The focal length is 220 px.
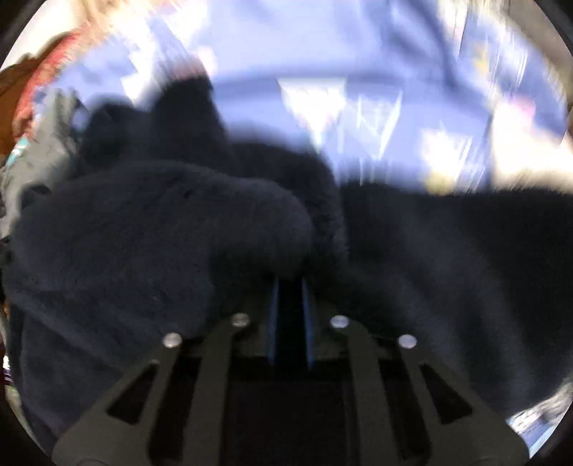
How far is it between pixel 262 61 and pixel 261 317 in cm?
25.8

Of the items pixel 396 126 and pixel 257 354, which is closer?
pixel 257 354

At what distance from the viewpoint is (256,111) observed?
199 mm

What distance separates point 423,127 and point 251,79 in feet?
0.645

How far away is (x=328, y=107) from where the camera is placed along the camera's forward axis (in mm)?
189

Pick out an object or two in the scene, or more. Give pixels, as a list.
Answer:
- fleece [150, 244]

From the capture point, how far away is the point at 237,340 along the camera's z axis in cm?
6.9

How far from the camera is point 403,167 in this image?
15.2 centimetres

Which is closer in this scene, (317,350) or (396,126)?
(317,350)

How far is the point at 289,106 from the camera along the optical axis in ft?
0.644

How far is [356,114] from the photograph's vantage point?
0.593 ft

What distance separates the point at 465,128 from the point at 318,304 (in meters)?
0.234

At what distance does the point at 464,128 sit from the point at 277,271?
23.5 cm

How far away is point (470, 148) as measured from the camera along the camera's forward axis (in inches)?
5.94

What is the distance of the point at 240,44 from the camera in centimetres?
19.8

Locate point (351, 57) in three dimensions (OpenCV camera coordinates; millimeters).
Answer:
(69, -189, 185)

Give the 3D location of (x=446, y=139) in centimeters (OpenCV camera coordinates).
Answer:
(14.9, -8.3, 15.8)
